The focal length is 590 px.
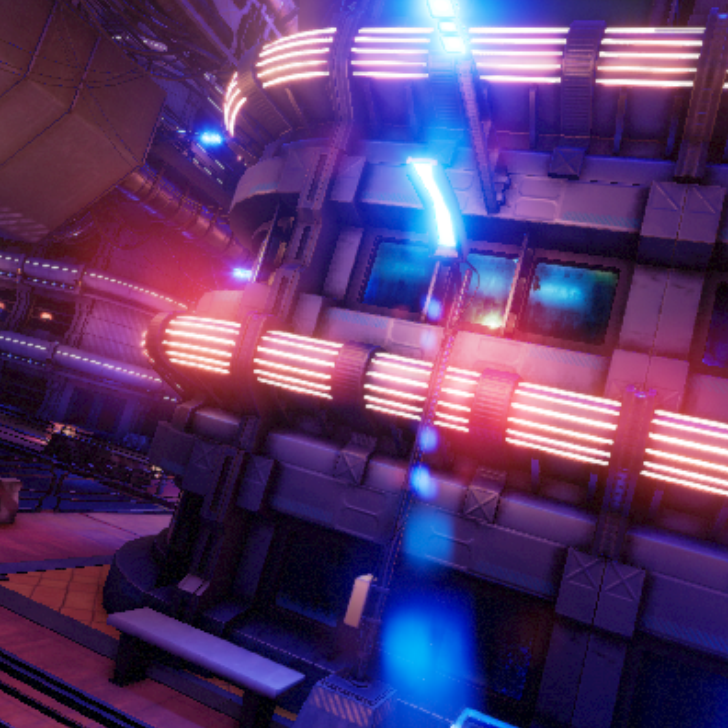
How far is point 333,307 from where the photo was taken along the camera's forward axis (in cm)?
878

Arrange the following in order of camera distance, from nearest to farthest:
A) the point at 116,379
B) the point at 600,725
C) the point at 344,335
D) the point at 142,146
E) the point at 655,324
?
the point at 600,725 → the point at 655,324 → the point at 344,335 → the point at 142,146 → the point at 116,379

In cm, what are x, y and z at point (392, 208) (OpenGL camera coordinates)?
(47, 231, -888)

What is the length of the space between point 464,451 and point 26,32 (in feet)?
57.6

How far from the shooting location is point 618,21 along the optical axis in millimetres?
8863

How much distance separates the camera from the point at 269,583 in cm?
870

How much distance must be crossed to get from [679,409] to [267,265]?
21.3ft

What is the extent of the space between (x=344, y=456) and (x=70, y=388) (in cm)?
3203

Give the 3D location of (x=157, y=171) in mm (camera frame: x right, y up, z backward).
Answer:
(-8051, 7593, -24777)

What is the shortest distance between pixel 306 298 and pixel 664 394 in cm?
509

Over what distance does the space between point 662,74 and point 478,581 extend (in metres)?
6.74

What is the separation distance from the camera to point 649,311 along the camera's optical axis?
24.1 ft

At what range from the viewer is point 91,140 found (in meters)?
19.9

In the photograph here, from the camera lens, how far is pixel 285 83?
9.68m

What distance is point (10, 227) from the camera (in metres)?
21.4

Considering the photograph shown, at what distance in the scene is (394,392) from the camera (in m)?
7.15

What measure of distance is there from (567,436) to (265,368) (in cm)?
401

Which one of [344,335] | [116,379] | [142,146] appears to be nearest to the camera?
[344,335]

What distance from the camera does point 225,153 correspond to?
1953 inches

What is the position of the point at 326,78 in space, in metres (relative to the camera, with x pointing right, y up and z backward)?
(-0.51, 4.31, -9.17)

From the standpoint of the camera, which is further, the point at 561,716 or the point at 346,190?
the point at 346,190

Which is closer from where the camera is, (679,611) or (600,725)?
(679,611)

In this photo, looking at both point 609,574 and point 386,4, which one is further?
point 386,4
